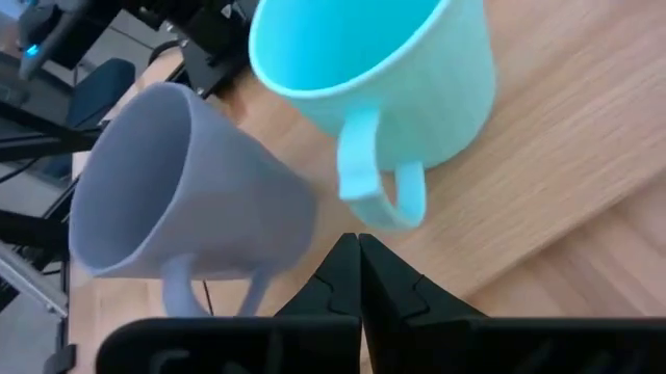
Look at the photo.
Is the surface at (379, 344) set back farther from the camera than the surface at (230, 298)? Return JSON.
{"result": false}

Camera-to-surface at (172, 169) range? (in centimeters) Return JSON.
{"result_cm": 17.1}

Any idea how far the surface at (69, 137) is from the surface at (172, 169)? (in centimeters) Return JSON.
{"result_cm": 28.7}

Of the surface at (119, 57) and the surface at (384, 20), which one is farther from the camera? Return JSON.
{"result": "surface at (119, 57)"}

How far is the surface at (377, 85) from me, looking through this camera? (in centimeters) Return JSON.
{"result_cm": 10.1}

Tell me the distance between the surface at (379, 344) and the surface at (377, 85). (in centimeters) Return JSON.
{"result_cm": 7.1}

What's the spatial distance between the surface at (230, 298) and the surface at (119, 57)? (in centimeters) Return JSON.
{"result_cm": 164.3}

